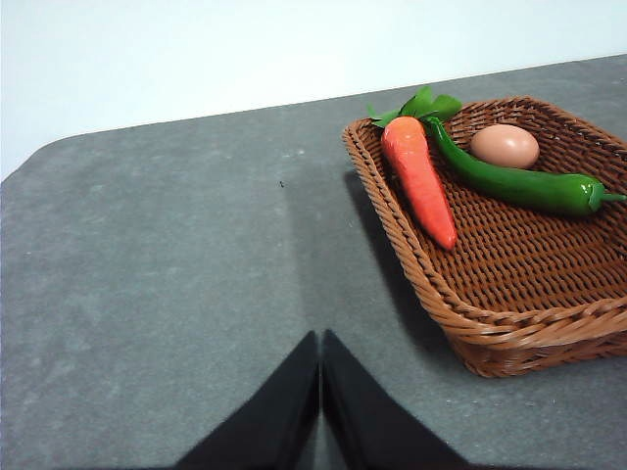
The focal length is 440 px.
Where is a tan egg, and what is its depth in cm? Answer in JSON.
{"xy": [504, 145], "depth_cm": 39.4}
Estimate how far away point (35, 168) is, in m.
0.599
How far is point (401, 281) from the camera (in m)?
0.323
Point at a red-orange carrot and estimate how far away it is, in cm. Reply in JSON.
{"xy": [420, 177], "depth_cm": 35.5}
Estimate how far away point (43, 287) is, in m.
0.365
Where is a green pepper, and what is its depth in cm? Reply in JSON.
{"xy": [513, 183], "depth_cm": 35.9}
